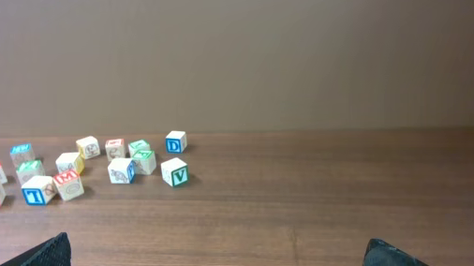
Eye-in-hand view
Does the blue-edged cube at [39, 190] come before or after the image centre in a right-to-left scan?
after

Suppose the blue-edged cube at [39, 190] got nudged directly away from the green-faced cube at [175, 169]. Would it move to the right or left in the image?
left

